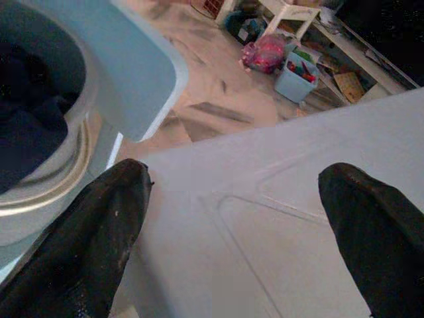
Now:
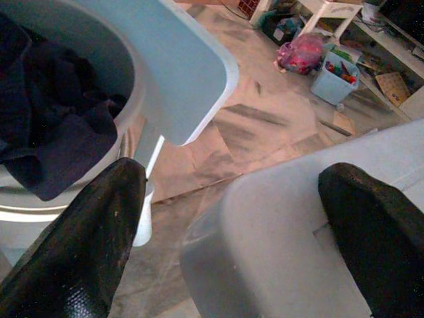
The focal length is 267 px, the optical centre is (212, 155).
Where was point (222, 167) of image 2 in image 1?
hidden
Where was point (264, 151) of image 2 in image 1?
hidden
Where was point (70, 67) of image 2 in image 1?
[18, 64]
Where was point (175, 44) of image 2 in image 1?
[127, 43]
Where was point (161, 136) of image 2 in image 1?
[119, 134]
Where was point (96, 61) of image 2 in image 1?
[48, 59]
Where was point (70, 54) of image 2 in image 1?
[18, 51]
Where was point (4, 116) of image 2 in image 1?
out of view
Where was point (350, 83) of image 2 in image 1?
[310, 82]
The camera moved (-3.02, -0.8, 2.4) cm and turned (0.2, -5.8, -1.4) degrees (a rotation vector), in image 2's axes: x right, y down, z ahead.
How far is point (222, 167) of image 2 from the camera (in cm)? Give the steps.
Same point in image 1: hidden, so can't triangulate
Estimated depth ≈ 110.3 cm
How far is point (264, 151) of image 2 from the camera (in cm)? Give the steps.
Same point in image 1: hidden, so can't triangulate
Estimated depth ≈ 124.0 cm
